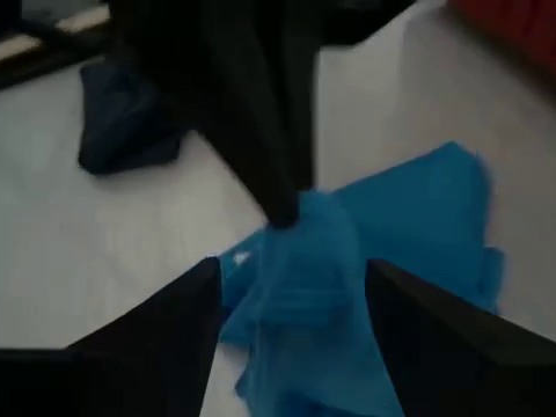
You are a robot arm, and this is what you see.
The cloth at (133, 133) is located 32 centimetres from the end effector's fingertips.
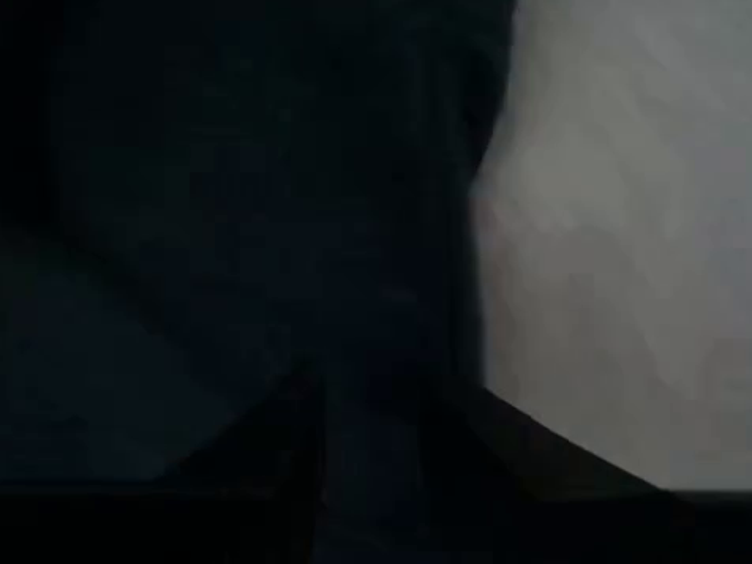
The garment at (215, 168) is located 8 centimetres from the end effector's fingertips.
